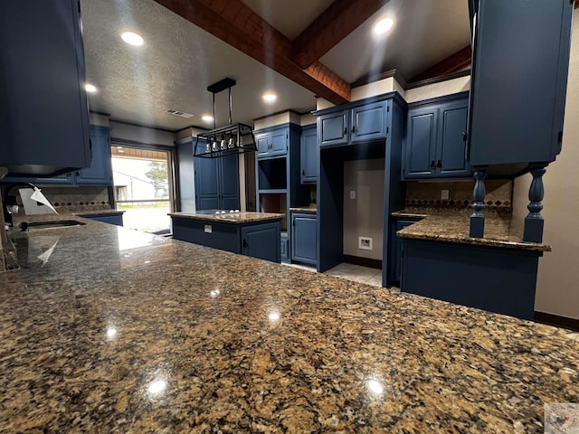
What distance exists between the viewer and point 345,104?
308cm

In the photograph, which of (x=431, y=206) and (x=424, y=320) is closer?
(x=424, y=320)

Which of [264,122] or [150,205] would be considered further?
[150,205]

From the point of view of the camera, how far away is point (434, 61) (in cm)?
279

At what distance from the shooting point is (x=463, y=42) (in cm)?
252

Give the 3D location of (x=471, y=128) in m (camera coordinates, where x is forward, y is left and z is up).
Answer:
(1.47, -1.07, 0.52)

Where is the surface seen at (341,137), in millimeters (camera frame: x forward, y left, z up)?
(3141, -657, 999)

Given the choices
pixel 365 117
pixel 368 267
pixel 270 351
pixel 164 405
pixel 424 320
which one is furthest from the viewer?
pixel 368 267

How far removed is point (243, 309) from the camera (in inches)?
22.8

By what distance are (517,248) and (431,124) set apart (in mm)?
1954

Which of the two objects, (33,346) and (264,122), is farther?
(264,122)

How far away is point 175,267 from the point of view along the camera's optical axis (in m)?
0.89

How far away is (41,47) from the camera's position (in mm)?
794

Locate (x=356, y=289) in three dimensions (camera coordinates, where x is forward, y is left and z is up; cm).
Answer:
(70, -19, -20)

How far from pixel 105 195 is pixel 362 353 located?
17.1ft

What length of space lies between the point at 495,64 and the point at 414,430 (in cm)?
182

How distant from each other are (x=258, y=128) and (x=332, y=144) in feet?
5.96

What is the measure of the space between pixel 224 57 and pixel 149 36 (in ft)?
2.15

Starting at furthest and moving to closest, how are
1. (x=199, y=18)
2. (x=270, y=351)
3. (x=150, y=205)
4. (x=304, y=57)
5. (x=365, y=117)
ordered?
(x=150, y=205)
(x=365, y=117)
(x=304, y=57)
(x=199, y=18)
(x=270, y=351)

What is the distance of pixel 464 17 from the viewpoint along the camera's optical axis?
6.93 feet

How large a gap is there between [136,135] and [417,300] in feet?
17.7

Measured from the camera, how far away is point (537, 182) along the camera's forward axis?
1.42m

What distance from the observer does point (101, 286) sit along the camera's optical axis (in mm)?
718
